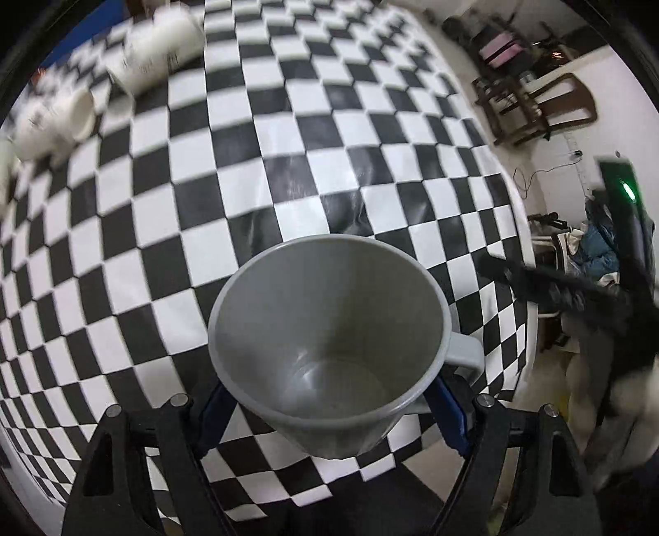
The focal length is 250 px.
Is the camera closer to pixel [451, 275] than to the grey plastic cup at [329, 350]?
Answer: No
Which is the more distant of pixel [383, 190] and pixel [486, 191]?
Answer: Pixel [486, 191]
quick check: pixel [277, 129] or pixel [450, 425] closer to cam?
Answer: Pixel [450, 425]
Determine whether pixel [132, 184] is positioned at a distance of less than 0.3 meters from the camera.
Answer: Yes
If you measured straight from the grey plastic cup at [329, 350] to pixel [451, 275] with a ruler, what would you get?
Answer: About 0.190 meters
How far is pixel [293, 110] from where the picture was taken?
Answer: About 0.216 meters
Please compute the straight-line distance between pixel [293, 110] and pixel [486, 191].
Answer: About 0.274 meters
